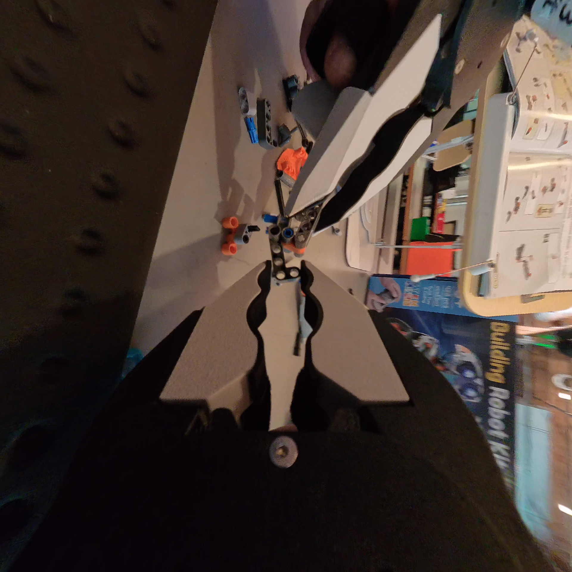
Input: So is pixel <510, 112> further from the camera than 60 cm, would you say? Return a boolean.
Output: False
